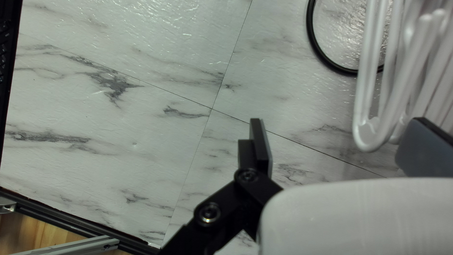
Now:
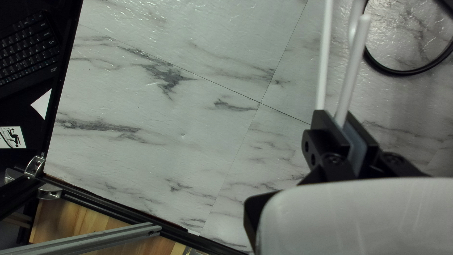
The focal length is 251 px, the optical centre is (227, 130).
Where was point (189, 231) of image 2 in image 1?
[149, 244]
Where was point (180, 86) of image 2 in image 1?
[127, 93]
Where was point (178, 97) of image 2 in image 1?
[126, 105]
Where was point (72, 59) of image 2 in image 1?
[16, 69]
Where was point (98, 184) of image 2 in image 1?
[53, 197]
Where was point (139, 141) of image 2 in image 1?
[90, 151]
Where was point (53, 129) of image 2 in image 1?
[4, 142]
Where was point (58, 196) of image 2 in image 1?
[12, 210]
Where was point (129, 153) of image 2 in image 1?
[82, 164]
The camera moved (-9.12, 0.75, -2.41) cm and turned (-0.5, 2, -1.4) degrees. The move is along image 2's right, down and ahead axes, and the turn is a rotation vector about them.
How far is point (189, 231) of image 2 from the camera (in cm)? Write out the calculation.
Same point in image 1: (149, 244)
Lens distortion: small
With the camera's turn undone = (149, 244) rotated by (0.5, -2, 1.4) degrees = (137, 241)
Parallax in x = 137 - 189 = -52 px
Pixels from centre = 137 - 227 = -90 px
Depth = (focal length × move right - pixels from centre × move ahead) / parallax = (251 × (-9.12) - (-90) × (-2.41)) / (-52) = (-2289.12 - 216.9) / (-52) = -2506.02 / (-52) = 48.2 cm
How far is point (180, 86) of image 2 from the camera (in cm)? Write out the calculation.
Same point in image 1: (127, 93)
Lens distortion: small
With the camera's turn undone = (127, 93) rotated by (0.5, -2, 1.4) degrees = (118, 88)
Parallax in x = 118 - 180 = -62 px
Pixels from centre = 118 - 227 = -109 px
Depth = (focal length × move right - pixels from centre × move ahead) / parallax = (251 × (-9.12) - (-109) × (-2.41)) / (-62) = (-2289.12 - 262.69) / (-62) = -2551.81 / (-62) = 41.2 cm
